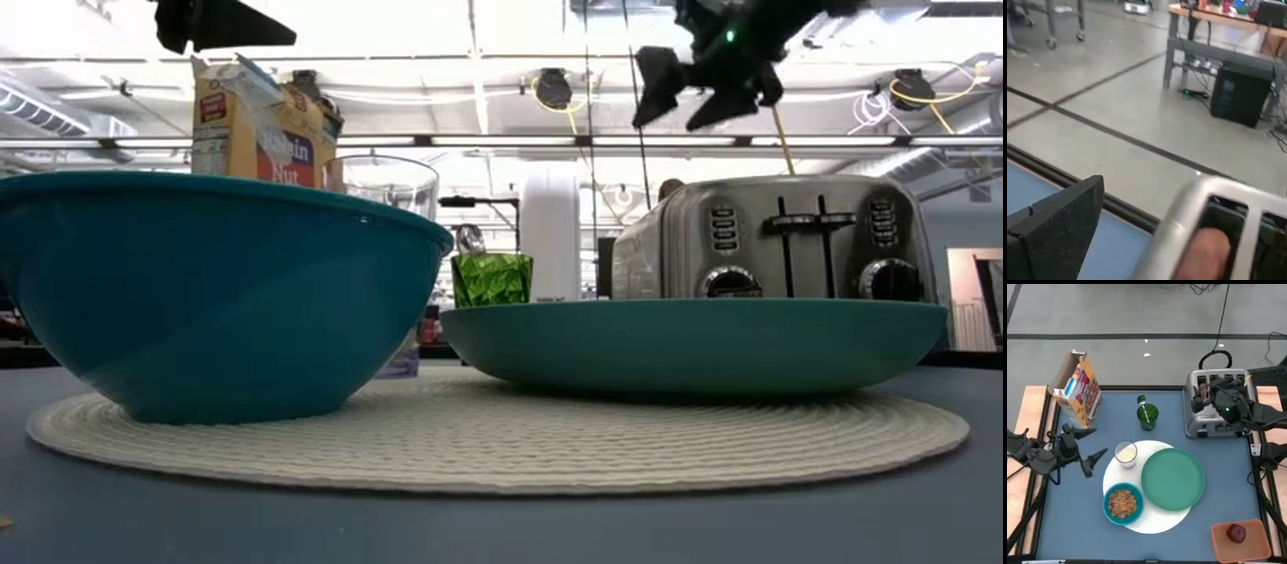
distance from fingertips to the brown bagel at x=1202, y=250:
7.9 cm
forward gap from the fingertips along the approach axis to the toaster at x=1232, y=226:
9.9 cm
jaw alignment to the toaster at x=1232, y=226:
right: 4.9 cm, down: 10.5 cm
